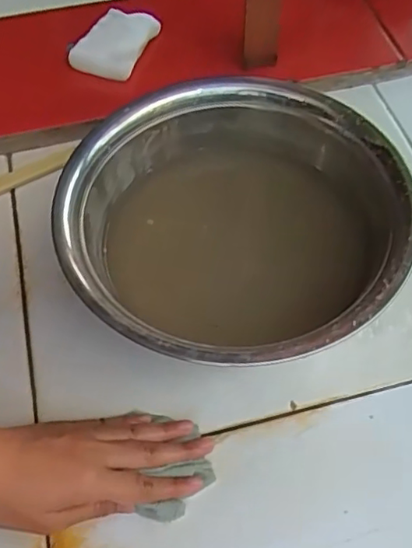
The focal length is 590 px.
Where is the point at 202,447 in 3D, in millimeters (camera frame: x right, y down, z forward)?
(-2, 127, 425)

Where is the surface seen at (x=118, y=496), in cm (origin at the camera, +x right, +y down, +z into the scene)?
(-5.8, 14.9, 38.9)

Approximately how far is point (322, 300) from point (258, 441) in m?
0.149

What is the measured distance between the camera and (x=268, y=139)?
0.526m

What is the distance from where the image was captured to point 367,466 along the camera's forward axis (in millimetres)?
424

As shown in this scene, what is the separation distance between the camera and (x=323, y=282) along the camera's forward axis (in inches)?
20.53

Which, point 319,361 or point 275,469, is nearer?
point 275,469

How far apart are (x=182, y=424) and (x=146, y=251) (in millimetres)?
163

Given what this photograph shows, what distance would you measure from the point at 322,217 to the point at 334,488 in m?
0.226

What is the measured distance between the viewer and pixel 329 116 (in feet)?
1.656

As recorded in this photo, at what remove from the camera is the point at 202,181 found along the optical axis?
21.60 inches

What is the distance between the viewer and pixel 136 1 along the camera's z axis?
2.256 ft

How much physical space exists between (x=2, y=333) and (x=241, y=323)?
0.213 metres

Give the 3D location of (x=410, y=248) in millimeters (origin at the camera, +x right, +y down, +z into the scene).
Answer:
(145, -18, 415)

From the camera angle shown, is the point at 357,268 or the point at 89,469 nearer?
the point at 89,469

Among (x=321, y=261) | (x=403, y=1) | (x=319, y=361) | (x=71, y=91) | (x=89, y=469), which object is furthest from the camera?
(x=403, y=1)

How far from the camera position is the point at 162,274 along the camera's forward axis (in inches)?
21.16

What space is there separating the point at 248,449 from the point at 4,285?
0.252 m

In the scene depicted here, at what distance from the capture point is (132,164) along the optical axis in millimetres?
523

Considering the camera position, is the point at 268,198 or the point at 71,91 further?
the point at 71,91

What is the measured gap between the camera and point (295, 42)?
2.413ft

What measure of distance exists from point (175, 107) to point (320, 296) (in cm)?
21.1

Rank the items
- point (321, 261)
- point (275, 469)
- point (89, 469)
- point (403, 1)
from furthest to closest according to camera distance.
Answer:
point (403, 1) > point (321, 261) > point (275, 469) > point (89, 469)
